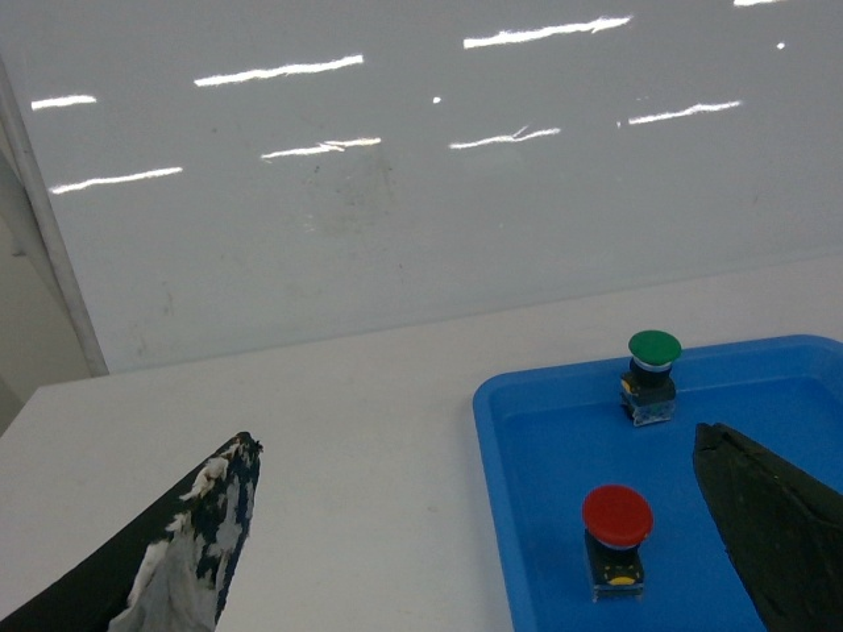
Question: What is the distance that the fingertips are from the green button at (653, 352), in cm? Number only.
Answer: 33.6

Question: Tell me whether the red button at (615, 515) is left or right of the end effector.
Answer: right

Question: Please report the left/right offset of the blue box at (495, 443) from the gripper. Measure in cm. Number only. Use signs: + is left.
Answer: -3.7

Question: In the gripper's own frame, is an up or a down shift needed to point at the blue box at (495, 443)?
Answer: down

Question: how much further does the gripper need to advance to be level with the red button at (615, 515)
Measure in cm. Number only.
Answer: 12.3

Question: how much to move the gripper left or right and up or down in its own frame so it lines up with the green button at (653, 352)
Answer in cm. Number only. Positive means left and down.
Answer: -15.5, 15.0

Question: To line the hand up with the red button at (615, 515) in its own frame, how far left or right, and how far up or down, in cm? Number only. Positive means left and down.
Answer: -9.0, 16.9

